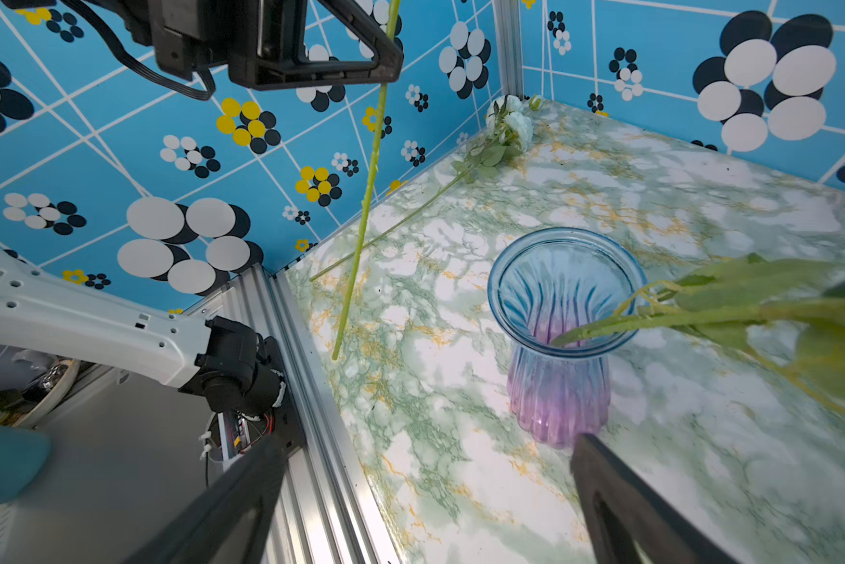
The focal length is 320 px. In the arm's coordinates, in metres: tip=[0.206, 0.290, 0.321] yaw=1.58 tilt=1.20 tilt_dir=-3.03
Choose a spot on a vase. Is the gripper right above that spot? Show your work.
Vase: pixel (566, 273)
Going straight down, the gripper lands at: (496, 540)
Gap right in the image ≈ 0.089 m
Gap up in the image ≈ 0.142 m
Image right, in the arm's axes = (cos(yaw), sin(yaw)) = (cos(1.58), sin(1.58)) = (-0.009, 1.000)
Image up, in the arm's axes = (-sin(yaw), cos(yaw)) = (-1.000, -0.009)
Move = gap right × image right + gap up × image up = 0.089 × (-0.009, 1.000) + 0.142 × (-1.000, -0.009) = (-0.143, 0.088) m
Target = tip + move = (0.206, 0.290) + (-0.143, 0.088) = (0.063, 0.378) m
Distance to move = √((-0.143)² + 0.088²) = 0.168 m
Lined up (within 0.02 m)? 0.168 ≥ 0.02, so no
